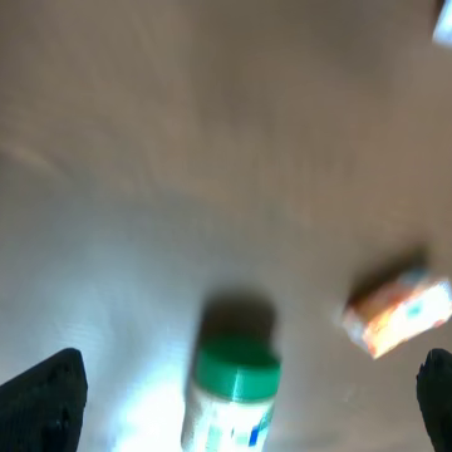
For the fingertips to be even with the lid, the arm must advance 15.3 centimeters.
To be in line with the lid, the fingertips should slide 0.9 centimeters to the left.
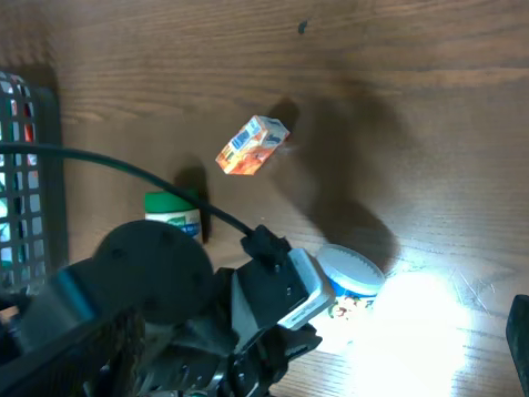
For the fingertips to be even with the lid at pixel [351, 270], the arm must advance 23.1 centimeters.
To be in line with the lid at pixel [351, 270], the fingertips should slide 3.0 centimeters to the right.
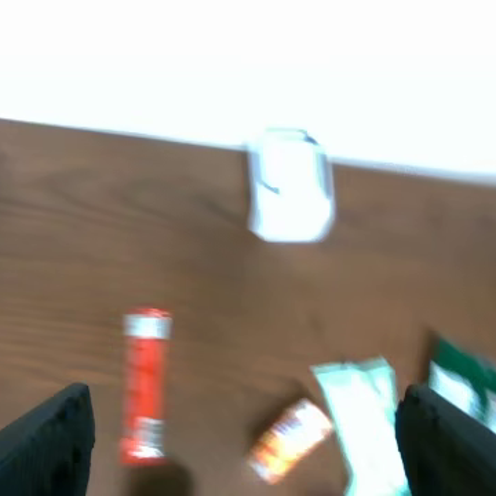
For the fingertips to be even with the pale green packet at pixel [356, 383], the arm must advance 29.9 centimeters.
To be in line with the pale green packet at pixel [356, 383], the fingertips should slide 12.0 centimeters to the right.
